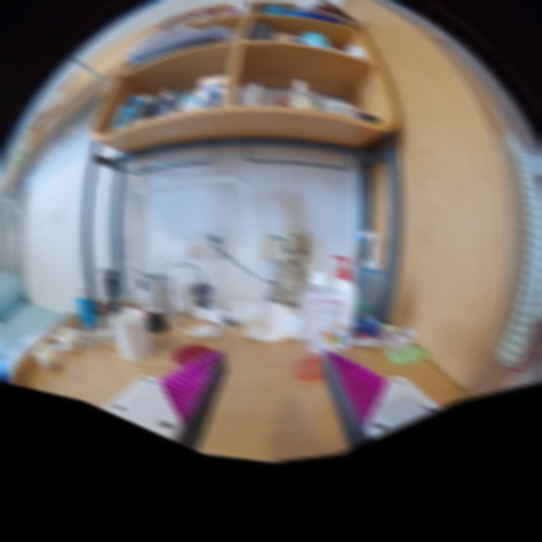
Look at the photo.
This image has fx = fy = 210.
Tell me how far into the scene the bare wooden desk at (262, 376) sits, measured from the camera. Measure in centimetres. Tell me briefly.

34.4cm.

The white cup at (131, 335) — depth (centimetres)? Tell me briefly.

Maybe 32.5cm.

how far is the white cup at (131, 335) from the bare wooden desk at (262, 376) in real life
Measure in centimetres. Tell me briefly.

Somewhere around 25.9cm.

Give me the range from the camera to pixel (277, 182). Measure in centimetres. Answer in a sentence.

The camera is 62.3cm from pixel (277, 182).

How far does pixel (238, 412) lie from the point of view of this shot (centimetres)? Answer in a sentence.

I'd estimate 25.2cm.

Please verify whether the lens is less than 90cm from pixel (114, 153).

Yes.

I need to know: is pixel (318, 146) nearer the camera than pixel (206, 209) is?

Yes.

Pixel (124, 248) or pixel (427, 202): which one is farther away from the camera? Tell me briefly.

Pixel (124, 248), I'd say.

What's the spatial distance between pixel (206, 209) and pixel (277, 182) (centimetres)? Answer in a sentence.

I'd say 23.4cm.

